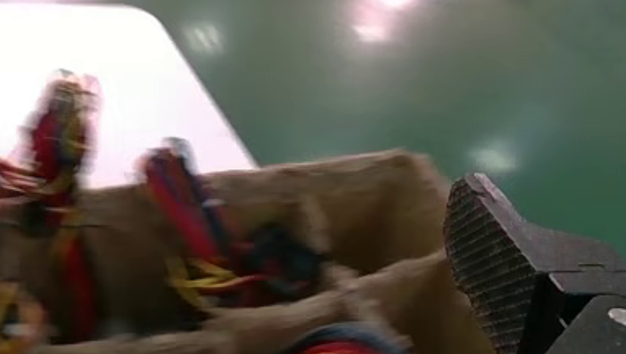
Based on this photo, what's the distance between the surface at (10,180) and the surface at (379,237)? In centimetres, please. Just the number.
26.8
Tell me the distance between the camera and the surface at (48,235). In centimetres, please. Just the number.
35.6
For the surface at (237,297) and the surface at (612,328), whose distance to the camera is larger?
surface at (237,297)
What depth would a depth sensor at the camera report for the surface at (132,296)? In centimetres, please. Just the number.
42.1
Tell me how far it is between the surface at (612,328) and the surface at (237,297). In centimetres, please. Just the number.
30.7
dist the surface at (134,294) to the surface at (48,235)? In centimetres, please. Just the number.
8.2
